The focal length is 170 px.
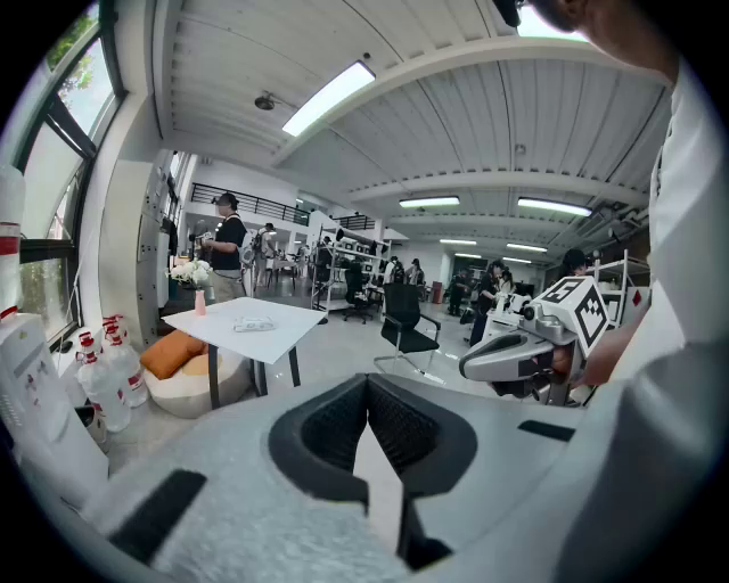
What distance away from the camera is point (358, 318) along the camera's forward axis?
3740mm

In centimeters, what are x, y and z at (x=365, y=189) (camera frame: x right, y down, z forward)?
(0.7, -231.1, 366.0)

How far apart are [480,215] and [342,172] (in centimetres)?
355.3

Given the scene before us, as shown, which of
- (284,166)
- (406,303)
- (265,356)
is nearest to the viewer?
(265,356)

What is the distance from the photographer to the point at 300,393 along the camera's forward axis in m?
0.076

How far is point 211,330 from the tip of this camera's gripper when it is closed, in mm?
867

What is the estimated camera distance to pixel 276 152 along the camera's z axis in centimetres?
235.6

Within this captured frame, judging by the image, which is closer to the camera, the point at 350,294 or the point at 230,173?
the point at 350,294

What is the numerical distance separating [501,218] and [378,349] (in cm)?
432.2

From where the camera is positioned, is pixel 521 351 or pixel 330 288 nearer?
pixel 521 351

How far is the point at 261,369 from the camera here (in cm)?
74.1

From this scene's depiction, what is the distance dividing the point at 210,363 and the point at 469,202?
4723 mm

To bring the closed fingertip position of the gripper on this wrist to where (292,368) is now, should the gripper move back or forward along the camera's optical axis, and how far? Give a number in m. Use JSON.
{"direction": "forward", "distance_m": 1.022}

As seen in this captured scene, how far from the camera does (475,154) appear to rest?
1803 mm

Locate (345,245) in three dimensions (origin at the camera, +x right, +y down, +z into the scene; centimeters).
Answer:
(-43.7, -101.1, 386.9)

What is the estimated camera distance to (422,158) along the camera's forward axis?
88.28 inches

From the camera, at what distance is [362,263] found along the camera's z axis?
4.325 metres

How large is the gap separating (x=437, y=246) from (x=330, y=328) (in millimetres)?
4267

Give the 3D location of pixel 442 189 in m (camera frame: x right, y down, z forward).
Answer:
(1.558, -2.005, 3.005)

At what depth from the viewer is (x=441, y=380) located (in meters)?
1.788

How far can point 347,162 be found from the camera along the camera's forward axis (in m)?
2.628

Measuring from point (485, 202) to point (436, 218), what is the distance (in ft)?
5.107

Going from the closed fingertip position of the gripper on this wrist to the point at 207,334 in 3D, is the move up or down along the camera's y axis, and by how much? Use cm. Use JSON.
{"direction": "down", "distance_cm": 14.0}

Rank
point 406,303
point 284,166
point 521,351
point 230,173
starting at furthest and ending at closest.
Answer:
point 230,173 → point 284,166 → point 406,303 → point 521,351

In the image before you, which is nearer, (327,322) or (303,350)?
(303,350)

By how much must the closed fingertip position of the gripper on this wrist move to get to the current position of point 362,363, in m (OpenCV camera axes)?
(-0.032, 0.864, 1.907)

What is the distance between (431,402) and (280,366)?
76.90 inches
